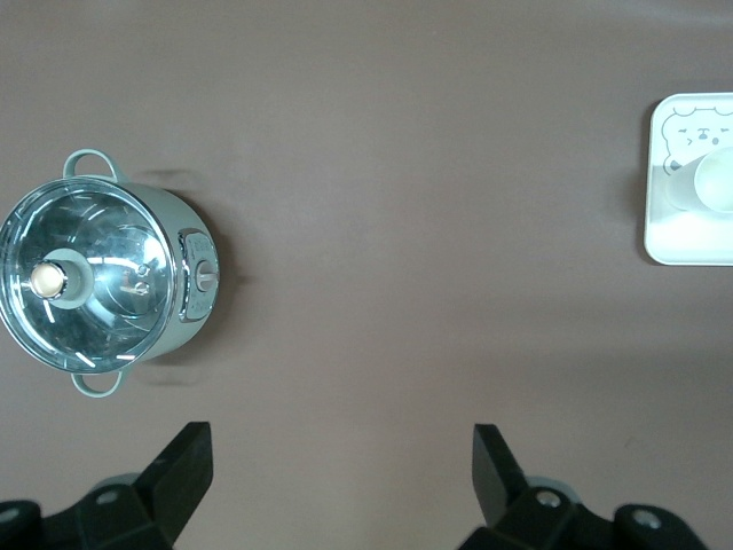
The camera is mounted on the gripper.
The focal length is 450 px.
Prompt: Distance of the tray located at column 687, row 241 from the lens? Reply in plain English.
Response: Roughly 22.9 in.

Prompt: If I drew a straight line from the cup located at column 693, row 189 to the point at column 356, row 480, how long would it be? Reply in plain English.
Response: Best guess: 23.3 in.

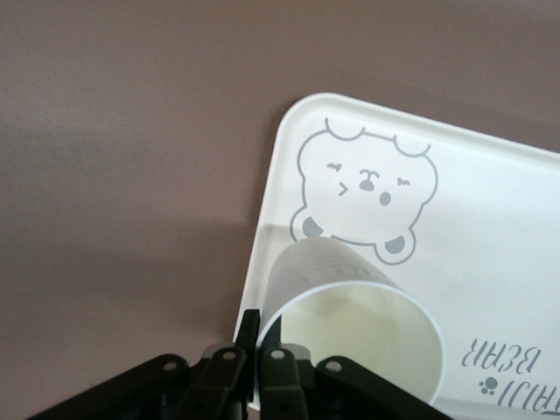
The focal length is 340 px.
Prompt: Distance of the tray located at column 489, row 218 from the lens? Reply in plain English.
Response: Roughly 9.9 in.

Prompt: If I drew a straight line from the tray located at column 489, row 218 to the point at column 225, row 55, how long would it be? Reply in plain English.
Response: Best guess: 8.7 in.

